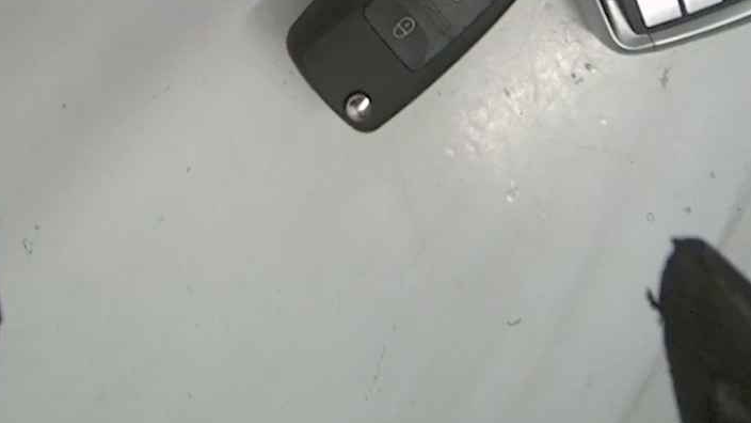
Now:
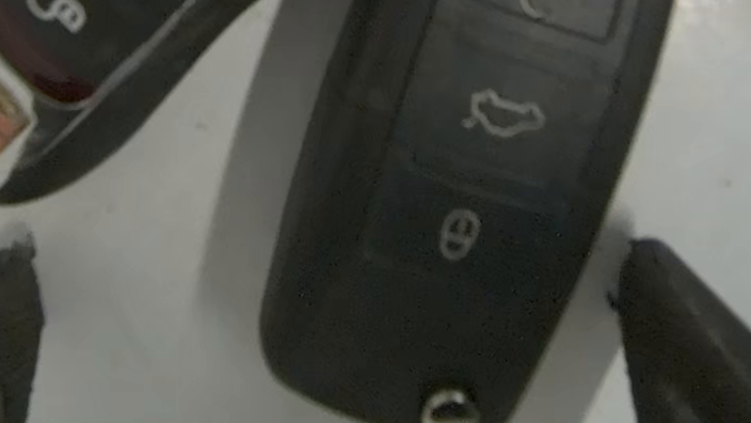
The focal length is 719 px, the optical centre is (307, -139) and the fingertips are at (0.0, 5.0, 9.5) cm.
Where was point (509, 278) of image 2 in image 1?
[413, 60]
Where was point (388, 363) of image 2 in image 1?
[343, 72]
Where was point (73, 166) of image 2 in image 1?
out of view
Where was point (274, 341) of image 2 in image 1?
[295, 41]
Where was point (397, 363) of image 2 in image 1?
[346, 74]
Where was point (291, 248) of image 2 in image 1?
[322, 4]
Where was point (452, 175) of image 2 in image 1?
[413, 2]
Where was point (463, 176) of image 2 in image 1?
[417, 5]
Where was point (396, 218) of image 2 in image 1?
[382, 7]
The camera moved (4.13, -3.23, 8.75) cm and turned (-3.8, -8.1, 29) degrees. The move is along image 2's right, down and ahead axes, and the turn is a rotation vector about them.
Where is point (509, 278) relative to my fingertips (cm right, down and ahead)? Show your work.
In image 1: (413, 60)
Lens distortion: small
Without the rotation = (413, 60) rotated by (3.8, 8.1, -29) degrees = (588, -85)
Parallax in y = -85 − 278 = -363 px
Pixels from centre = -85 − (-139) = 54 px
Depth = (focal length × move down − pixels from centre × move ahead) ÷ parallax = (719 × (-3.23) − 54 × 8.75) ÷ (-363) = (-2322.37 − 472.5) ÷ (-363) = -2794.87 ÷ (-363) = 7.7 cm
Right of the camera ≈ 2.2 cm
Down from the camera ≈ 4.2 cm
Offset = (right, down, depth) − fingertips = (2.2, 4.2, 7.7) − (0.0, 5.0, 9.5) = (2.2, -0.8, -1.8) cm
Would the fingertips close on that exact spot? maybe
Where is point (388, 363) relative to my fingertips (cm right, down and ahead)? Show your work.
In image 1: (343, 72)
Lens distortion: small
Without the rotation = (343, 72) rotated by (3.8, 8.1, -29) degrees = (529, -42)
Parallax in y = -42 − 363 = -405 px
Pixels from centre = -42 − (-139) = 97 px
Depth = (focal length × move down − pixels from centre × move ahead) ÷ parallax = (719 × (-3.23) − 97 × 8.75) ÷ (-405) = (-2322.37 − 848.75) ÷ (-405) = -3171.12 ÷ (-405) = 7.8 cm
Right of the camera ≈ 0.9 cm
Down from the camera ≈ 5.1 cm
Offset = (right, down, depth) − fingertips = (0.9, 5.1, 7.8) − (0.0, 5.0, 9.5) = (0.9, 0.1, -1.7) cm
Would the fingertips close on that exact spot? yes
